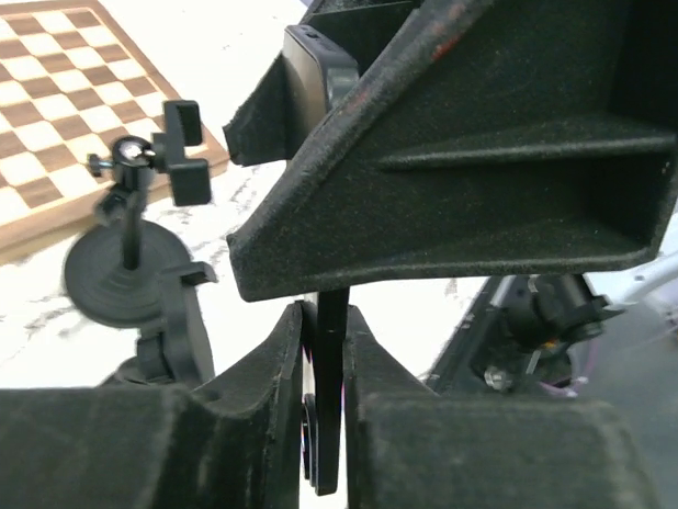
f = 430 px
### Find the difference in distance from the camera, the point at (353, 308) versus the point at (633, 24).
7.1 cm

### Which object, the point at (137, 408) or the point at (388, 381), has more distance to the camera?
the point at (388, 381)

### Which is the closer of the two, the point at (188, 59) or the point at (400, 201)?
the point at (400, 201)

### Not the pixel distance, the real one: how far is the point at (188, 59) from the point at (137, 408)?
64.9 cm

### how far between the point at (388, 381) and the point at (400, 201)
3.4 cm

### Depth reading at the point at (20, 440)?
3.2 cm

